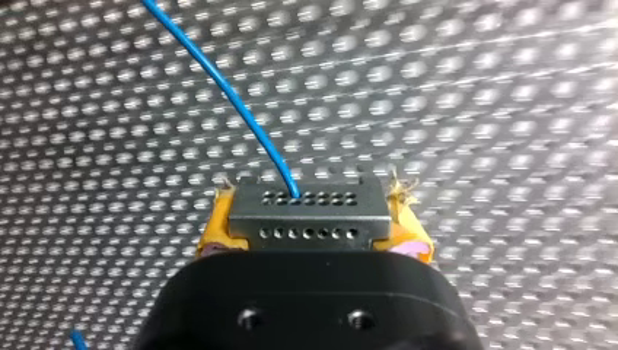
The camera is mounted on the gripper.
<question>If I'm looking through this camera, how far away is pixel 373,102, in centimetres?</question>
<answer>28.3 centimetres.</answer>
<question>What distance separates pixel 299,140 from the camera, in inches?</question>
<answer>11.9 inches.</answer>
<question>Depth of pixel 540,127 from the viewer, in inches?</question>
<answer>10.4 inches.</answer>
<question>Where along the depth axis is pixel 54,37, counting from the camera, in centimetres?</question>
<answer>33.0 centimetres.</answer>
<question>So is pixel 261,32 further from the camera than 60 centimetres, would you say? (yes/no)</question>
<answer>No.</answer>
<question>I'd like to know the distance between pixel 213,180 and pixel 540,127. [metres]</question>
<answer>0.224 metres.</answer>
